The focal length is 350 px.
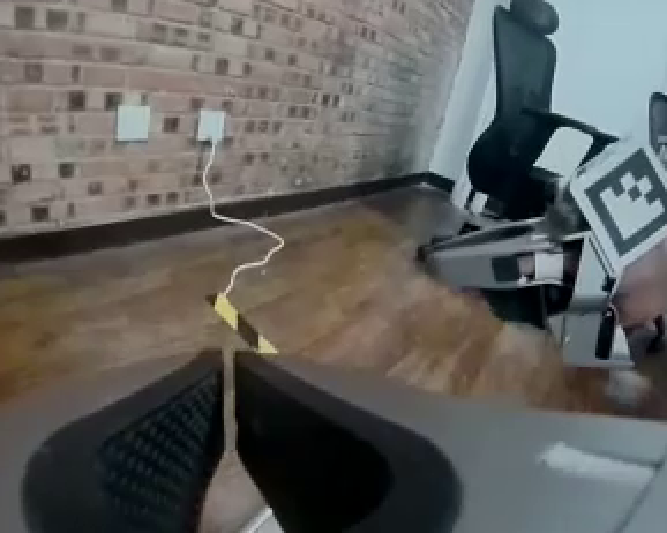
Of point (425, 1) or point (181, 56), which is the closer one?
point (181, 56)

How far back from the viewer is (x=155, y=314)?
0.755 meters

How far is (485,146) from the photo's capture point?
4.251ft

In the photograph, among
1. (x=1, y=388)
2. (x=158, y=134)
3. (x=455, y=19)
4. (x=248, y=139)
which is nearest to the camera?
(x=1, y=388)

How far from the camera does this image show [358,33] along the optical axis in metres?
1.249

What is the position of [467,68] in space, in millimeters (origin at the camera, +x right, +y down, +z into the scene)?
(1014, -1322, 2236)

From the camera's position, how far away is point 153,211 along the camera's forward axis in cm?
93.4

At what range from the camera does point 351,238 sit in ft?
4.783

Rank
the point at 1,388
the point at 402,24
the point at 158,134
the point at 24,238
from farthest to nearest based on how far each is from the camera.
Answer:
the point at 402,24, the point at 158,134, the point at 24,238, the point at 1,388

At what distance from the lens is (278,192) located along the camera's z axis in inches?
53.55

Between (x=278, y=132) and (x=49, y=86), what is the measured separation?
78.9 centimetres

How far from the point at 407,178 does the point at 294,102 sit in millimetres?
1360

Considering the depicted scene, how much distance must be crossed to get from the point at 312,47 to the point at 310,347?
3.248ft

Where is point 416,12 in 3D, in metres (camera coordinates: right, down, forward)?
(0.498, -1.239, 1.516)

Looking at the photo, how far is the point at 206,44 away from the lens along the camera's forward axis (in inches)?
30.39

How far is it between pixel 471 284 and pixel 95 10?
85.5 centimetres

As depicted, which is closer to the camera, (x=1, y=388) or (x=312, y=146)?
(x=1, y=388)

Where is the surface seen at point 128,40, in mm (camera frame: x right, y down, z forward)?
(-460, -523, 599)

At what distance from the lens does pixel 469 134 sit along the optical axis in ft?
7.894

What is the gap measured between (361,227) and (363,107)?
1.823 ft

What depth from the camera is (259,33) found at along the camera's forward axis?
885 millimetres

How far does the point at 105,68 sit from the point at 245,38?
442 mm

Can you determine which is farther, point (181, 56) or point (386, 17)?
point (386, 17)
